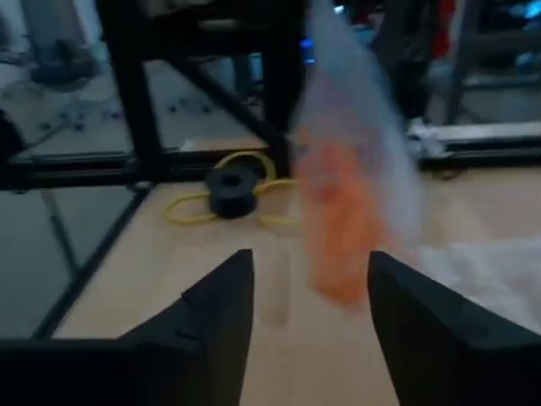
Is the spot at pixel x=79, y=40 further away from the camera than the spot at pixel x=534, y=287? (yes/no)
Yes
distance from camera to the spot at pixel x=173, y=253? Use cm.
40.4 centimetres
How far is the spot at pixel x=534, y=287 away from the spot at pixel x=173, y=253? Use cm.
35.5 centimetres
From the camera's point of view, how much farther is the spot at pixel x=5, y=64 than the spot at pixel x=131, y=161? Use cm.
327.9 centimetres
Pick the nearer of the spot at pixel x=79, y=104 and the spot at pixel x=240, y=380.
The spot at pixel x=240, y=380
How far is the spot at pixel x=79, y=40 located from the spot at pixel x=131, y=161? Use cm.
347.5 centimetres
